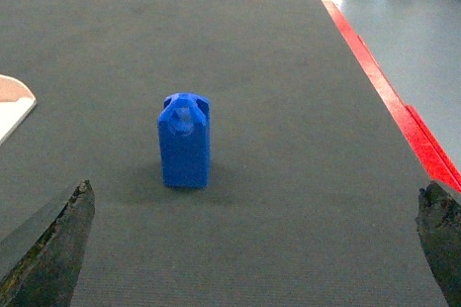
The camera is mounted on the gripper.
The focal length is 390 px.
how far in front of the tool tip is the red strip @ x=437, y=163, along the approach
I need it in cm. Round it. Roughly 27 centimetres
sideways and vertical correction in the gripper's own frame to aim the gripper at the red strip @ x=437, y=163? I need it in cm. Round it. Right 24 centimetres, down 21 centimetres
